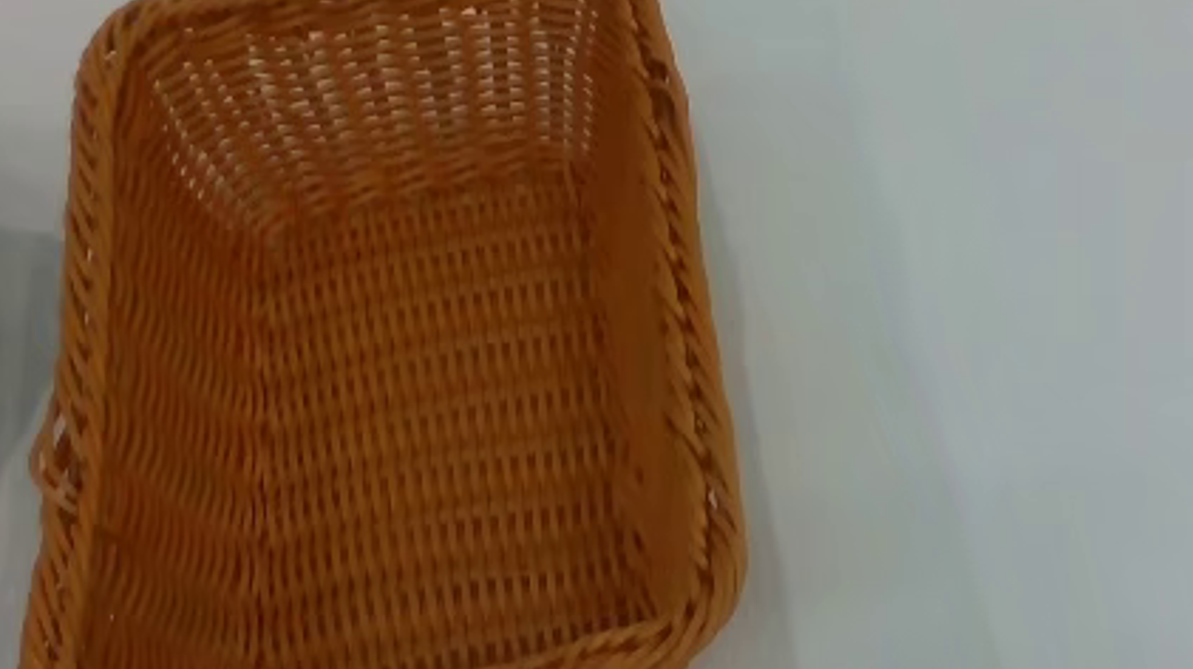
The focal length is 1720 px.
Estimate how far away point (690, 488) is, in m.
0.461
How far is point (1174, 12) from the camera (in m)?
0.626
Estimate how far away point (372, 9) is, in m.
0.582
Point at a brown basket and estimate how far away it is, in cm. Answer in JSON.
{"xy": [369, 352], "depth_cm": 58.8}
